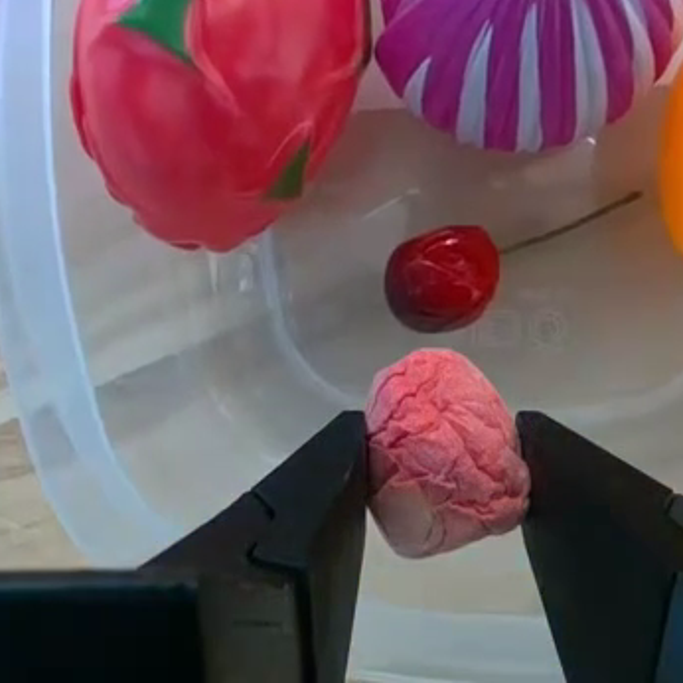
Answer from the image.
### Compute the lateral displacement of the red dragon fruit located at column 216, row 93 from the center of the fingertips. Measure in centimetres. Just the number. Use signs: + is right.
-3.6

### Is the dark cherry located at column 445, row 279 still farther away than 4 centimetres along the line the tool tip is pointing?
Nope.

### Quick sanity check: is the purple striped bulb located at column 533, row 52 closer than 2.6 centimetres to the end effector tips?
Nope.

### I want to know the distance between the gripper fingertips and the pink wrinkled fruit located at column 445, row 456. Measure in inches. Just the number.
0.7

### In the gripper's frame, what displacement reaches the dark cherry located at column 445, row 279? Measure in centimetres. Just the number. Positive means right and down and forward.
(-0.1, -2.4, 1.8)

